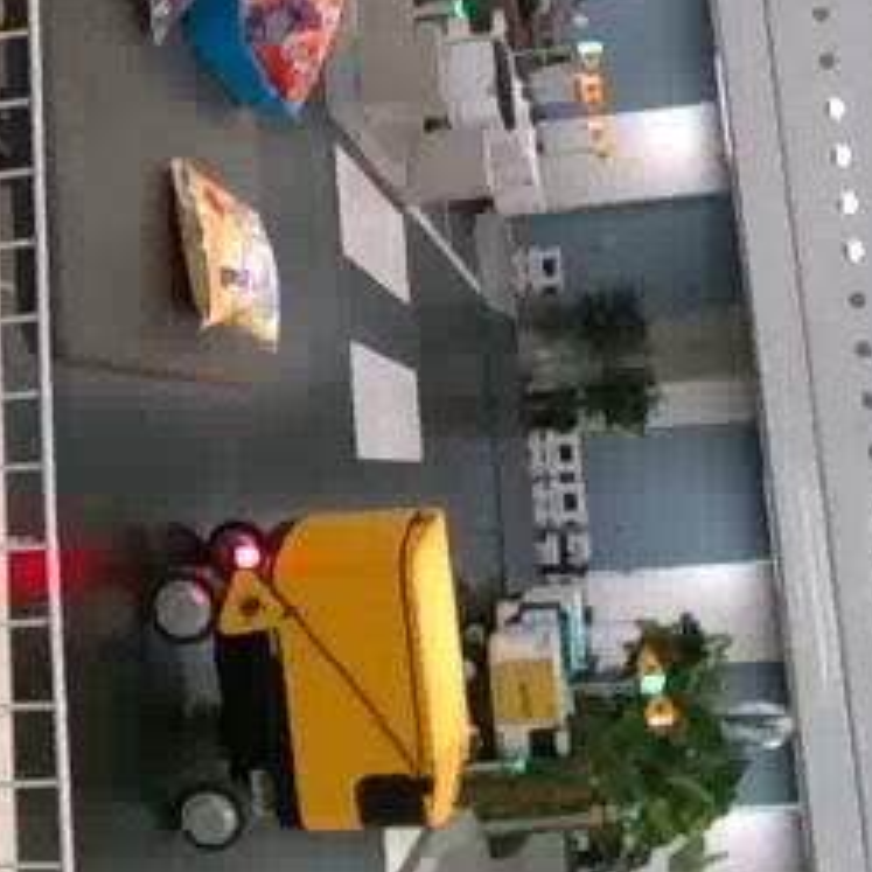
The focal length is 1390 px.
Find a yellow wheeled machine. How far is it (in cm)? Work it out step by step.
Location: (330, 611)
Endpoints: (294, 523), (329, 829)
Span in the image = √((329 − 294)² + (829 − 523)²) = 308 px
Real span ≈ 74.9 cm
Distance = focal length × real span ÷ span in the image = 1390 × 74.9 ÷ 308 = 338.0 cm
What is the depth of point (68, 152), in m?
1.269
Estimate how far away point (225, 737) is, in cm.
352.9
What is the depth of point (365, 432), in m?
6.307
